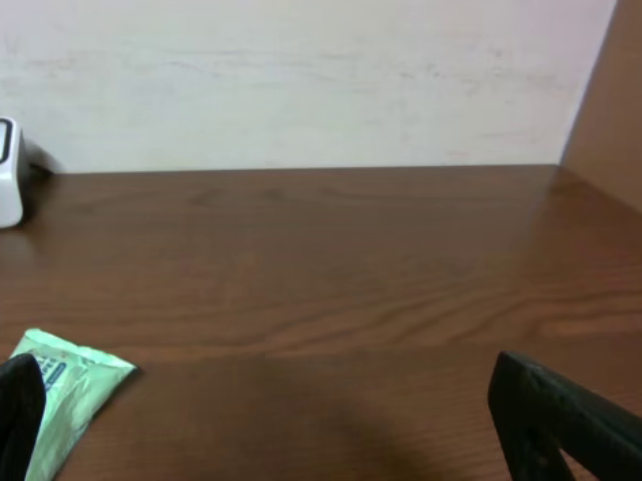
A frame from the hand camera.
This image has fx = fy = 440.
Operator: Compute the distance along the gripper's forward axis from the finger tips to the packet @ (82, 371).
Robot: 13.8 centimetres
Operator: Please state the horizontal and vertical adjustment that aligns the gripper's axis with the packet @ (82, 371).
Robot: 11.1 centimetres left / 11.8 centimetres down
